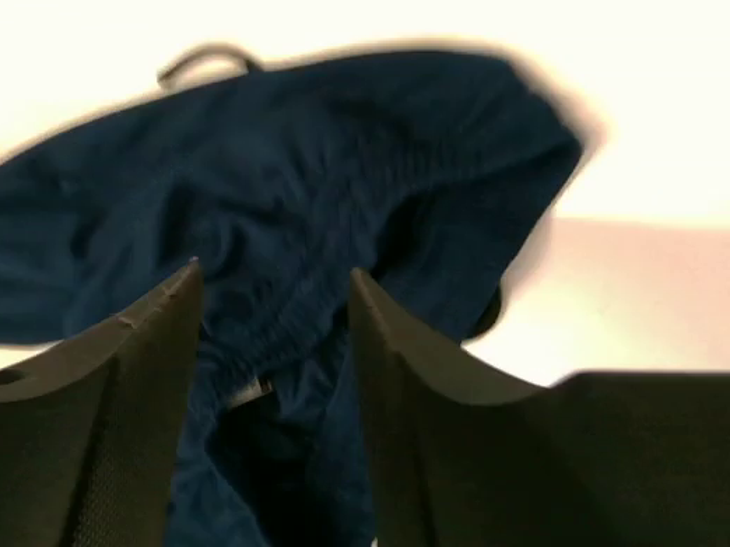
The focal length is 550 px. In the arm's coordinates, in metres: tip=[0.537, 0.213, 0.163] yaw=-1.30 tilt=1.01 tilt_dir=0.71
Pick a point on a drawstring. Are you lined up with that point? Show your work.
Drawstring: at (213, 49)
Going straight down, the gripper lands at: (435, 249)
Offset right in the picture ≈ -0.150 m
Offset up in the picture ≈ 0.118 m
Picture right, in the arm's axes = (cos(yaw), sin(yaw)) = (cos(-1.30), sin(-1.30)) = (0.267, -0.964)
Picture up, in the arm's axes = (-sin(yaw), cos(yaw)) = (0.964, 0.267)
Move = offset right × picture right + offset up × picture up = -0.150 × (0.267, -0.964) + 0.118 × (0.964, 0.267) = (0.074, 0.176) m
New position = tip + move = (0.537, 0.213) + (0.074, 0.176) = (0.611, 0.389) m
Length of the move = √(0.074² + 0.176²) = 0.191 m
Lined up (within 0.02 m)? 0.191 ≥ 0.02, so no
